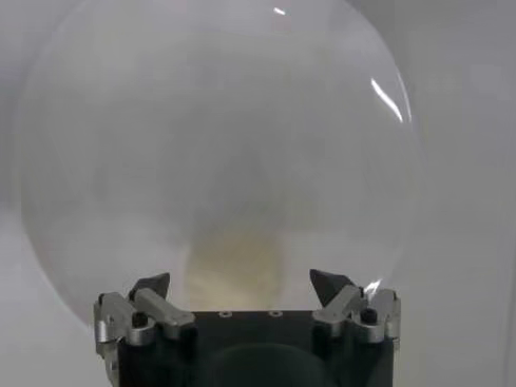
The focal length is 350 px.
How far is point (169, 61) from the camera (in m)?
0.262
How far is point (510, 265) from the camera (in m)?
0.364
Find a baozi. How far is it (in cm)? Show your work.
Position in the image: (234, 266)
Endpoints: (187, 265), (282, 265)
Size in pixels = 282 - 187 = 95 px
Actual size ~ 8.1 cm
Depth = focal length * actual size / size in pixels = 350 * 8.1 / 95 = 29.8 cm
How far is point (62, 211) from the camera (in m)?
0.253
